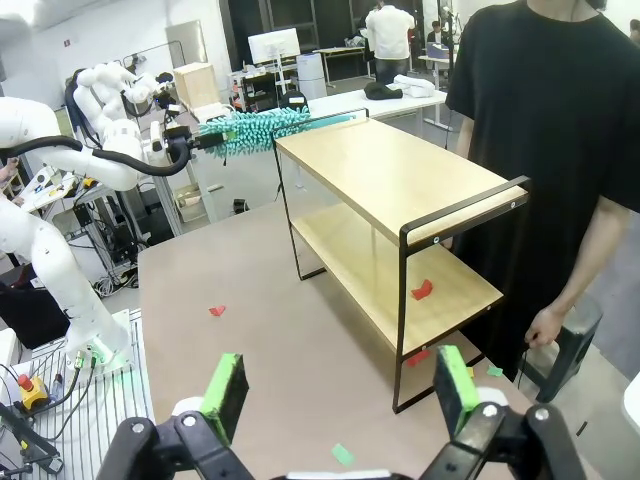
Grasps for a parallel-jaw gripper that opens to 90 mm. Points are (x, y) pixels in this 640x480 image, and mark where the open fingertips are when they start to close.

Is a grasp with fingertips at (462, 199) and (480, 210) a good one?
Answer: Yes

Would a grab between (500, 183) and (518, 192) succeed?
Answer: No

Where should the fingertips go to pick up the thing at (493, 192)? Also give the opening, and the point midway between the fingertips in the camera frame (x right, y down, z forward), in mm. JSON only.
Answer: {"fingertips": [[462, 196], [485, 211]], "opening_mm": 41, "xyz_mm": [180, -51, 389]}

